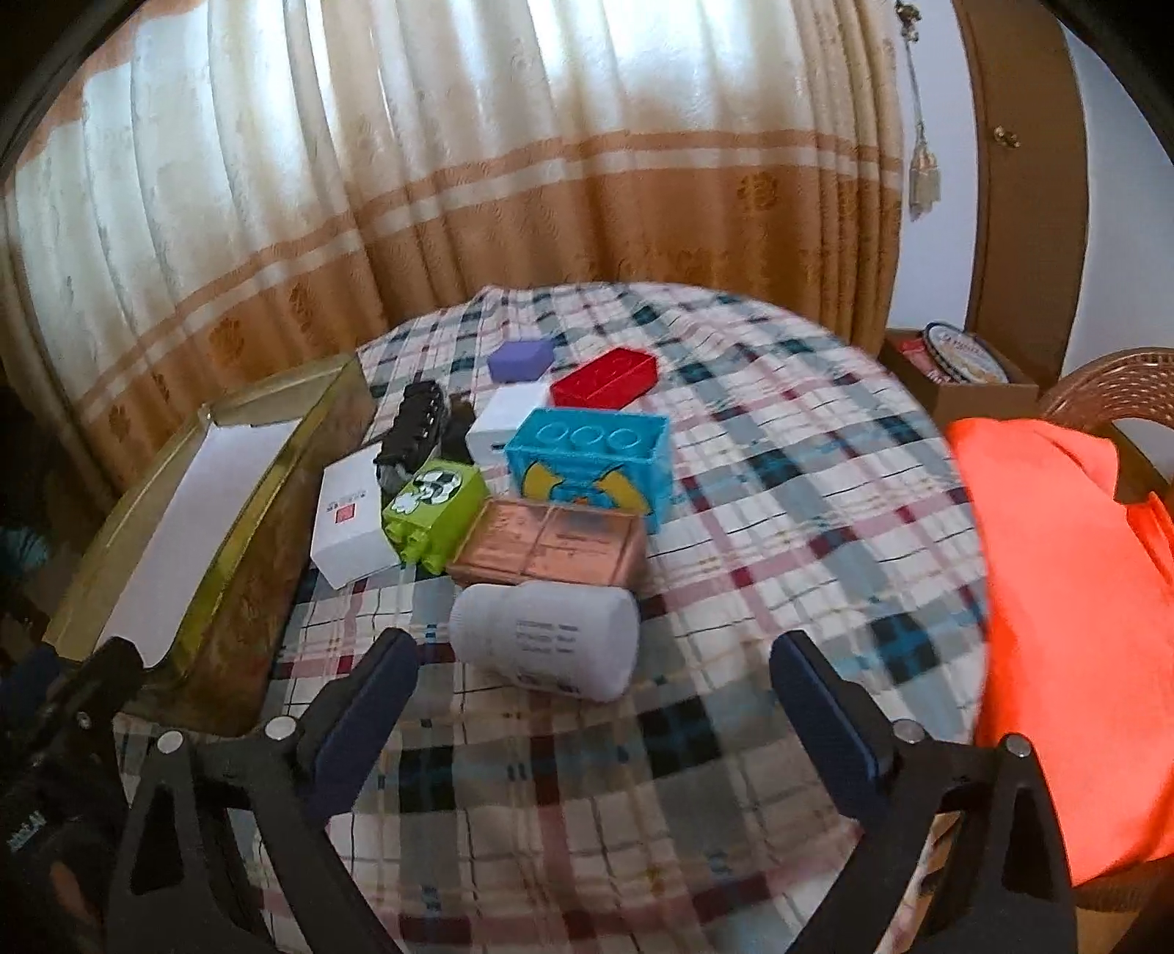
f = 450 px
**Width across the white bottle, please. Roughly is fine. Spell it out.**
Three centimetres.

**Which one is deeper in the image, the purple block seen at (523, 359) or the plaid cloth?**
The purple block.

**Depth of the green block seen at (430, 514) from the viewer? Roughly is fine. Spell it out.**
Eighteen centimetres.

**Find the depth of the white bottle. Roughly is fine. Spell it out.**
Twelve centimetres.

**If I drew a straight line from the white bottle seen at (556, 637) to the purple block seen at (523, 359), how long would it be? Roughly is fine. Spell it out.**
Twenty-three centimetres.

